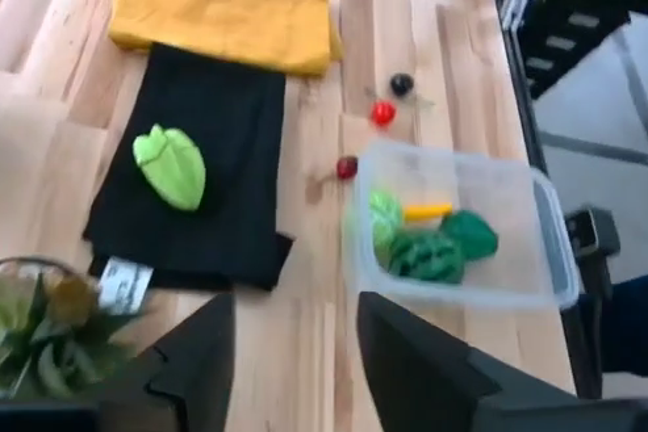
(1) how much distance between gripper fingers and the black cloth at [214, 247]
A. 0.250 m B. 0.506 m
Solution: A
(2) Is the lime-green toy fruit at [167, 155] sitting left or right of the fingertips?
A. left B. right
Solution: A
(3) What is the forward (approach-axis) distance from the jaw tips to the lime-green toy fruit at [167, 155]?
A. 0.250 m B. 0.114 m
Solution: A
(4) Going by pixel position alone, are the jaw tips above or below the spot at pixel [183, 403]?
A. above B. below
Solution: A
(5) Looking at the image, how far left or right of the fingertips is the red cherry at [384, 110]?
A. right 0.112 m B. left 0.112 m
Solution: A
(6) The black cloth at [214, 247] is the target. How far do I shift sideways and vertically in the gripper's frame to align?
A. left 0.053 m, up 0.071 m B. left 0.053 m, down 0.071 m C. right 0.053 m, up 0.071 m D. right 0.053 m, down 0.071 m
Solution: B
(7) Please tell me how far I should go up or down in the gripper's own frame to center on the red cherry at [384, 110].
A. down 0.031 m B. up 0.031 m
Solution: B
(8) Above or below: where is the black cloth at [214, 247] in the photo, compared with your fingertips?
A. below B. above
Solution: B
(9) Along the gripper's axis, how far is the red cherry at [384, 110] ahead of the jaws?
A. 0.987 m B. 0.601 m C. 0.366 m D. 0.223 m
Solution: C
